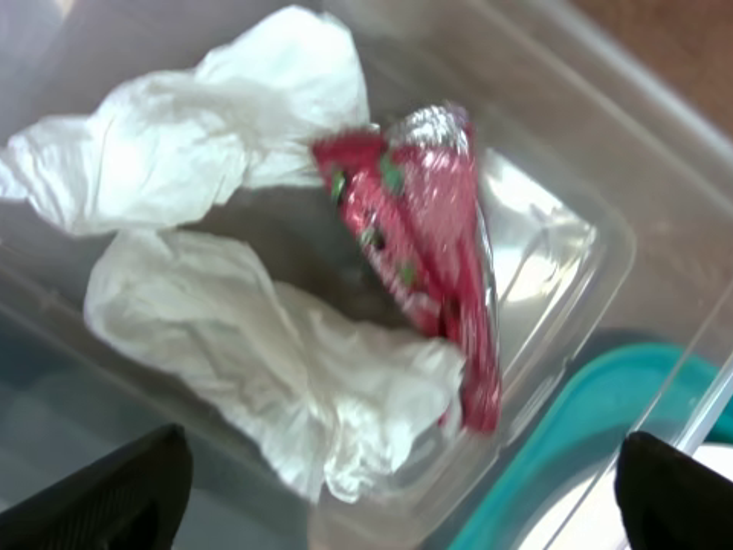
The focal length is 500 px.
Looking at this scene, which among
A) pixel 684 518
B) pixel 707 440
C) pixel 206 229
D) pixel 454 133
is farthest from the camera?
pixel 707 440

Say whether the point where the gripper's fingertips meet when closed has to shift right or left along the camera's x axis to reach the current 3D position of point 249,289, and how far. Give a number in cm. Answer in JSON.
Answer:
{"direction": "left", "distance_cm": 5.3}

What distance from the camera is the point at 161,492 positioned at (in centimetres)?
8.7

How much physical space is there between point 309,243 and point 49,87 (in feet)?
0.408

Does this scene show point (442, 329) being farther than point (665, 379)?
No

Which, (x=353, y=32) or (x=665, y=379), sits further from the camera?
(x=665, y=379)

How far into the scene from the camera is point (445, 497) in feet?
0.766

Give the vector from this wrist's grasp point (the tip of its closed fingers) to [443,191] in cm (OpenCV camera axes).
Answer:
(2.2, -6.5, 9.1)

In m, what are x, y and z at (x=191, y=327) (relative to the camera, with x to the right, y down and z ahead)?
(-0.072, 0.022, 0.213)

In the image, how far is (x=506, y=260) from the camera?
0.223m

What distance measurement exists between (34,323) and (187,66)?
0.128 metres

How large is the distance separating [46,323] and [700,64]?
32.0 centimetres

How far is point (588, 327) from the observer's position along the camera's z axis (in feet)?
0.743

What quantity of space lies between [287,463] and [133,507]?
13.2 cm

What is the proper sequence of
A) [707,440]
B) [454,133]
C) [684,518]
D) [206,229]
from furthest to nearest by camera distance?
[707,440], [206,229], [454,133], [684,518]

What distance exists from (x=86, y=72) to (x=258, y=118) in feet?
0.268

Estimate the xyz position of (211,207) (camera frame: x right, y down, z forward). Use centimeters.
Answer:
(-6.4, -2.8, 21.2)

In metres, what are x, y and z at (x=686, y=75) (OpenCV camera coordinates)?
(0.152, -0.095, 0.222)

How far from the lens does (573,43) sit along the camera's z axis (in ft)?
0.719

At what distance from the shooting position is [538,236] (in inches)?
8.74

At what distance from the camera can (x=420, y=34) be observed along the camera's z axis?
200mm

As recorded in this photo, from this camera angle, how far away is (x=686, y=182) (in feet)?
0.744

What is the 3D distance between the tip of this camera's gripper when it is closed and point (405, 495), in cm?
15.9

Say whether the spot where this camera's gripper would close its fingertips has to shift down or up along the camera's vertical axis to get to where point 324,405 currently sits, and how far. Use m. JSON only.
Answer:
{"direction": "down", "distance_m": 0.019}

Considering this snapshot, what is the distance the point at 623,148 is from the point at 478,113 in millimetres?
75

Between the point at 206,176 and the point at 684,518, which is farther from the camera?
the point at 206,176

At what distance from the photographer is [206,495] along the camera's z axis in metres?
0.239
